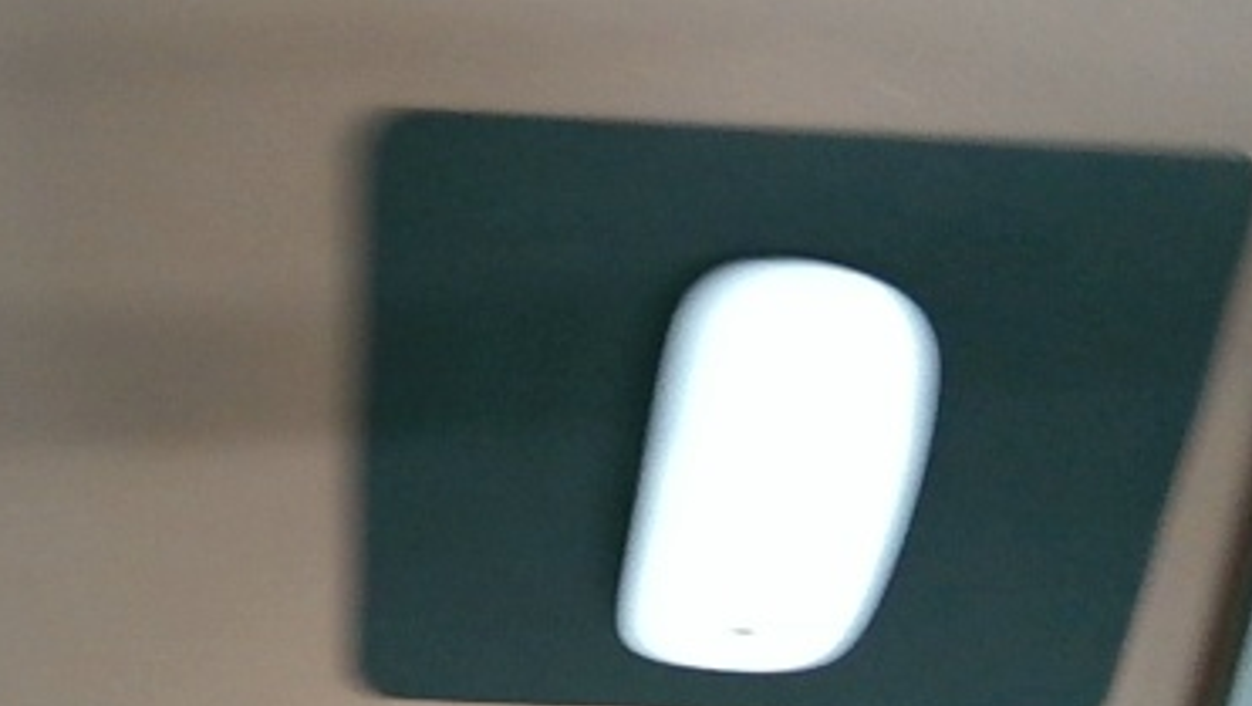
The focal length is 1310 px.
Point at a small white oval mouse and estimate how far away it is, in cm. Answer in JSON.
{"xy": [801, 366], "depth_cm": 29.4}
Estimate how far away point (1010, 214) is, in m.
0.300
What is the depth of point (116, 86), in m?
0.288
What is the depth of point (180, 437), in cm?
32.3
